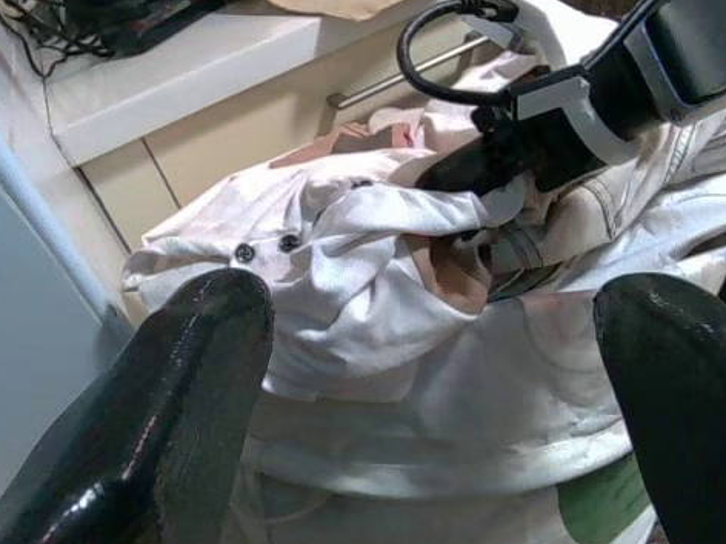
Which has the lower depth value, the surface at 200,295 or the surface at 689,205? Of the surface at 689,205 and the surface at 200,295, the one nearer the lens is the surface at 200,295.
Please estimate how far the surface at 200,295 lies from the surface at 354,99. No need to be exact. The straight-line distance between the surface at 200,295 and the surface at 354,99 is 62 centimetres.
How far are the surface at 163,514 and the surface at 437,206 from each other? No need to be exact. The vector from the surface at 163,514 to the surface at 437,206 has a length of 26 centimetres.
What distance separates the surface at 354,99 from the camera? No need to be exact. In camera coordinates, the surface at 354,99 has a depth of 68 centimetres.
What's the camera depth reading for the surface at 163,514? No need to be exact. Seen from the camera, the surface at 163,514 lies at a depth of 6 centimetres.
distance camera the surface at 437,206
No need to be exact. Seen from the camera, the surface at 437,206 lies at a depth of 31 centimetres.
